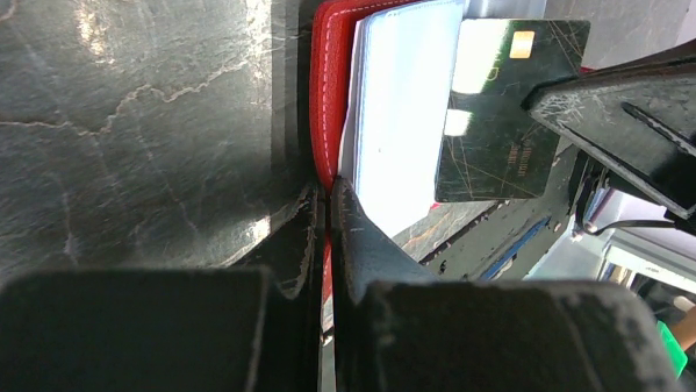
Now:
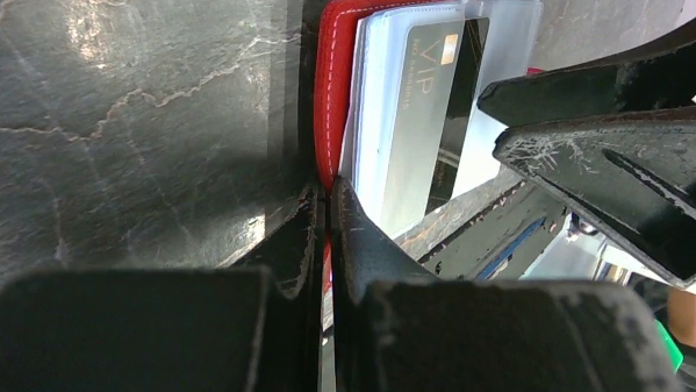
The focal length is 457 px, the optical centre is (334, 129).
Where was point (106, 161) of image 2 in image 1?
[115, 156]
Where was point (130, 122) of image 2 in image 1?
[139, 117]
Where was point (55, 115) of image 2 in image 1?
[65, 110]
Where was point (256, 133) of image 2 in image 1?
[263, 129]
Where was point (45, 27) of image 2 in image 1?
[56, 21]
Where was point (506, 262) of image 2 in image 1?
[510, 261]
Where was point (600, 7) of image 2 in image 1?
[606, 6]
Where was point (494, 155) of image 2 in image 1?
moved
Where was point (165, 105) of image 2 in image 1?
[174, 100]
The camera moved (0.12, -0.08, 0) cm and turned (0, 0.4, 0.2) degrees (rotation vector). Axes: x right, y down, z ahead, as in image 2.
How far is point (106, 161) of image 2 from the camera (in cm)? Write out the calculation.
In image 1: (115, 156)
Lens distortion: small
Corrected for the turn = (115, 156) rotated by (0, -0.4, -0.2) degrees = (111, 157)
Disparity in x = 111 - 106 = 5 px, too small to triangulate
Depth ~ 9.9 cm
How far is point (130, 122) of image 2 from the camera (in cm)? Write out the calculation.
In image 1: (139, 117)
Lens distortion: small
Corrected for the turn = (139, 117) rotated by (0, -0.4, -0.2) degrees = (135, 118)
Disparity in x = 135 - 130 = 5 px, too small to triangulate
Depth ~ 10.0 cm
